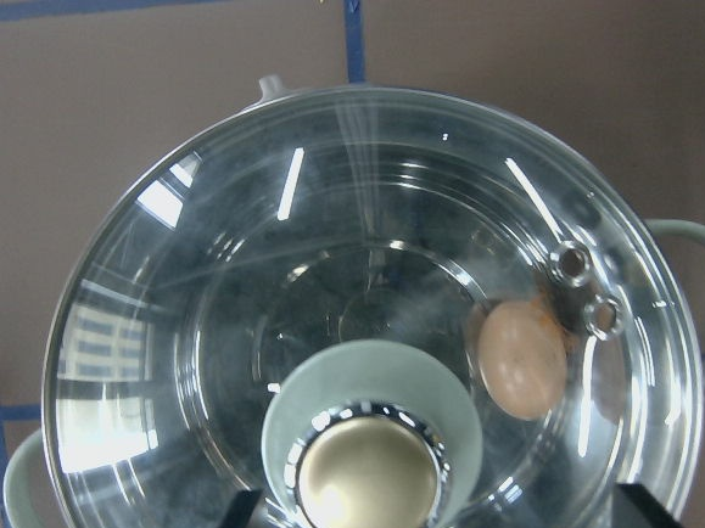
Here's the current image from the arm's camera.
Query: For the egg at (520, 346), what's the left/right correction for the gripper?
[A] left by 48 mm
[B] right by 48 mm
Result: [B]
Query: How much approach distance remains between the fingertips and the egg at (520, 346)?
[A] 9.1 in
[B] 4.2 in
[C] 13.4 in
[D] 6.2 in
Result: [B]
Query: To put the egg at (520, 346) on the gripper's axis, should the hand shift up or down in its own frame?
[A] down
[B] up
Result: [B]
